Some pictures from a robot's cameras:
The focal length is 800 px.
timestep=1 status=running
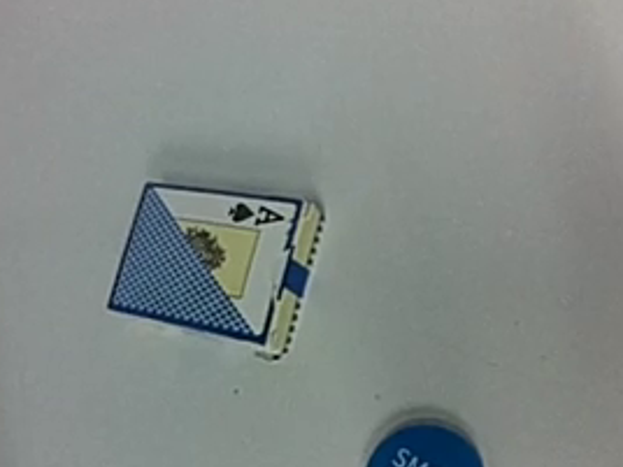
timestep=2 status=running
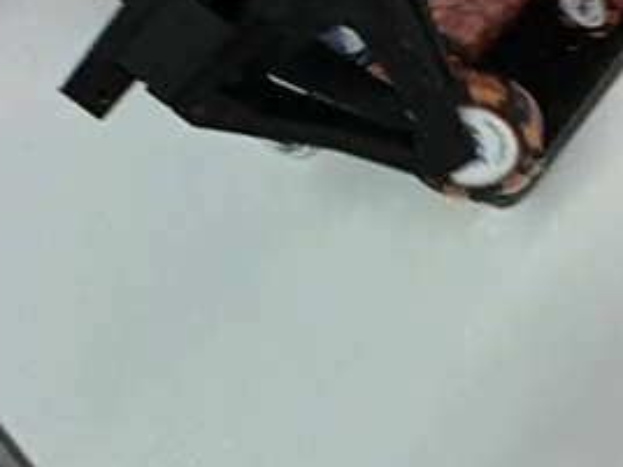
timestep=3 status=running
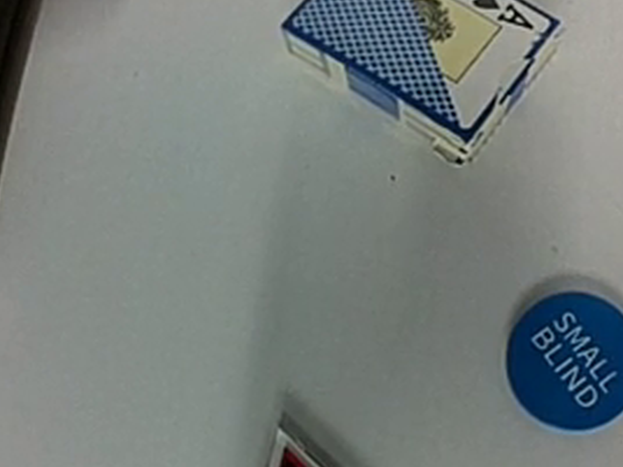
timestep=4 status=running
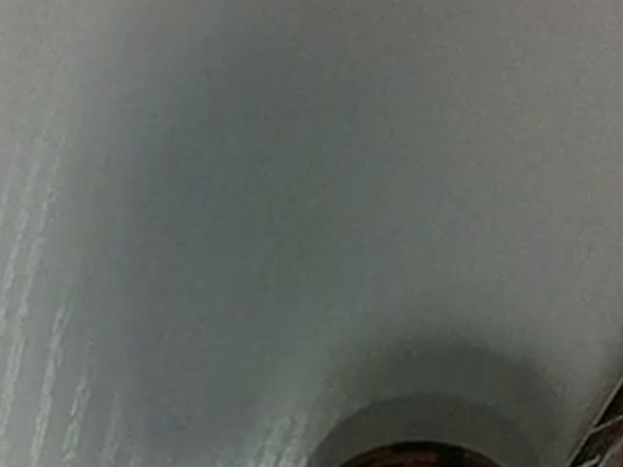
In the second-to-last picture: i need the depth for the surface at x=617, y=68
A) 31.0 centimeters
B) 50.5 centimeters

A) 31.0 centimeters

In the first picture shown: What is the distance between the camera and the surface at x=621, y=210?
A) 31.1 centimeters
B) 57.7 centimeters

A) 31.1 centimeters

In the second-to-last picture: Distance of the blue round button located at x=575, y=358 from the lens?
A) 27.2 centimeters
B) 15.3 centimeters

A) 27.2 centimeters

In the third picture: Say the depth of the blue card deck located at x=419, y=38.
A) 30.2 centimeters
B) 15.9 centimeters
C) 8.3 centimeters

A) 30.2 centimeters

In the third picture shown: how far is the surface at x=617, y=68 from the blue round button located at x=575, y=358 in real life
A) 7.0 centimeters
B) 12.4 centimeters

B) 12.4 centimeters

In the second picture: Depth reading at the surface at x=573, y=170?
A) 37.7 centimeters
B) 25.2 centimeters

A) 37.7 centimeters

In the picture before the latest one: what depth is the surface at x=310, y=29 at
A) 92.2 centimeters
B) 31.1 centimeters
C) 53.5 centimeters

B) 31.1 centimeters

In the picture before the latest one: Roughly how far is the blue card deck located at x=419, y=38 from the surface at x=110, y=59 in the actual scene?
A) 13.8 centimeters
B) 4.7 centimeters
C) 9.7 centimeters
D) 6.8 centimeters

A) 13.8 centimeters

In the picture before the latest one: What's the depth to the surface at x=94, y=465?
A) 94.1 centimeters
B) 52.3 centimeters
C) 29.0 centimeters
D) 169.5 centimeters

C) 29.0 centimeters

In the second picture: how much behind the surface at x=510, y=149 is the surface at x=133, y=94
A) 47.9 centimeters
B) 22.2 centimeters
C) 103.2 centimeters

B) 22.2 centimeters

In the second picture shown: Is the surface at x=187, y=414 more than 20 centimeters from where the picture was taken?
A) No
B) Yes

B) Yes

